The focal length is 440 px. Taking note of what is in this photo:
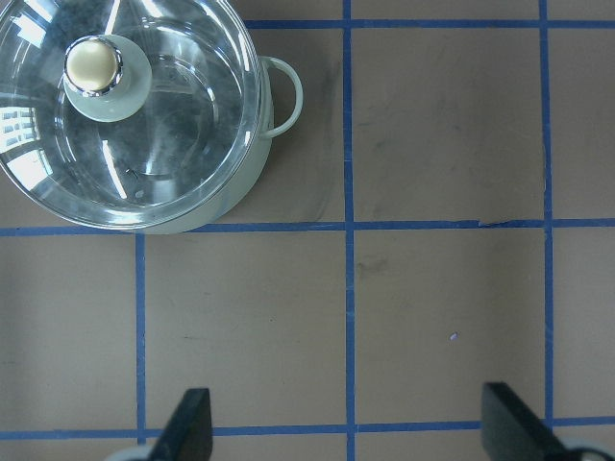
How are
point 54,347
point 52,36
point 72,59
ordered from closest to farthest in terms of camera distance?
point 72,59 → point 52,36 → point 54,347

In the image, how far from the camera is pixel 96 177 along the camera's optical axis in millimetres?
431

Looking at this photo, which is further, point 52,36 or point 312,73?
point 312,73

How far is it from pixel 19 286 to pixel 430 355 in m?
0.486

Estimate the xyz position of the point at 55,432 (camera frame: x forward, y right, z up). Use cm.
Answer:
(51.4, -30.1, -23.9)

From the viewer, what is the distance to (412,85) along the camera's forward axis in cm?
52.4

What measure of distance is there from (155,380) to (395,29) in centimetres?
50.0

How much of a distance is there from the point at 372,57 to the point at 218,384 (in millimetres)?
425

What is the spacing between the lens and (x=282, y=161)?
1.707ft

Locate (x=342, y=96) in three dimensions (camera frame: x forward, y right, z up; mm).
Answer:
(522, 34, 154)

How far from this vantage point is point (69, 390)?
0.514 metres

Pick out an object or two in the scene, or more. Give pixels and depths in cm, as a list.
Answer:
- lid (174, 126): 43.9 cm

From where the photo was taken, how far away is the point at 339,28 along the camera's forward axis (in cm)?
52.2

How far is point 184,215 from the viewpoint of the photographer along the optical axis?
38.4 cm

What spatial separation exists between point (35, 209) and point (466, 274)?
0.509m

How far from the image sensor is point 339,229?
0.522 metres

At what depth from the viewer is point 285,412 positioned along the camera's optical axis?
520mm

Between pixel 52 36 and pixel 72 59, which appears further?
pixel 52 36
